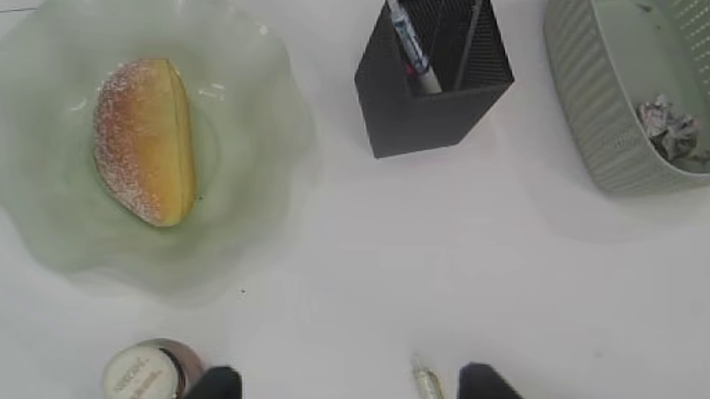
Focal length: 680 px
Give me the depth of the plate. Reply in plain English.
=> I'd say 46.8 centimetres.
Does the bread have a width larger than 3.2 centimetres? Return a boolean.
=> True
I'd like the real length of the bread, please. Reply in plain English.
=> It comes to about 11.0 centimetres.
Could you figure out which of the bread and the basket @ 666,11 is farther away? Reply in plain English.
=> Farther: the basket
